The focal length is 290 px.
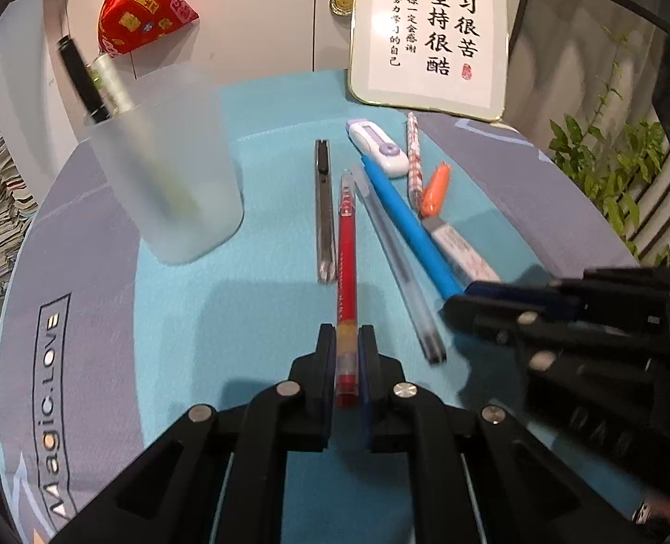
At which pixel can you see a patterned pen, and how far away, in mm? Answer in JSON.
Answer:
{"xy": [414, 158], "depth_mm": 201}

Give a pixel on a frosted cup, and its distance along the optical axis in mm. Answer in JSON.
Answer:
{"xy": [166, 166], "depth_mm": 104}

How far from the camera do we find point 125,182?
0.324ft

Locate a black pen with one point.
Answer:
(80, 79)

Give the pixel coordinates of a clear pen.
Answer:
(395, 261)

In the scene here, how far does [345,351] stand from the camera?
0.398 feet

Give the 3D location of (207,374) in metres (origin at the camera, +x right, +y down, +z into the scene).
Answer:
(-0.059, 0.047, 0.117)

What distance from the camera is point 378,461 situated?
3.85 inches

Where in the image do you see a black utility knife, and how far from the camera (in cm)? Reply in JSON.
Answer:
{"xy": [323, 204], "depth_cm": 17.4}

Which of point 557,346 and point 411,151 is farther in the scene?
point 411,151

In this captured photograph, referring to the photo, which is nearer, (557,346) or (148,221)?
(557,346)

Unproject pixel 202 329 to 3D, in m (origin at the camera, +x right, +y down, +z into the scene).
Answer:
(-0.066, 0.029, 0.130)

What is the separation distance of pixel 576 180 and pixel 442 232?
49.8 centimetres

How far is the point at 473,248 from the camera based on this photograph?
16.4cm

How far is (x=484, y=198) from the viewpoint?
0.193 meters

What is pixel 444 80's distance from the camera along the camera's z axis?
252 millimetres

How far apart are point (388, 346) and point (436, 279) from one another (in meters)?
0.045

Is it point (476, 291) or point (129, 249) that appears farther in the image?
point (129, 249)

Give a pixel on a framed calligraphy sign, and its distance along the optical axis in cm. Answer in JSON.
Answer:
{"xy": [428, 32], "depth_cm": 22.2}

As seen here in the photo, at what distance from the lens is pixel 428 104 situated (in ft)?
0.883

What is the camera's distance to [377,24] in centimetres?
22.1

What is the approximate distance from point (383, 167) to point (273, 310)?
12.4 cm

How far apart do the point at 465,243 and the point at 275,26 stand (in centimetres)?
56.0
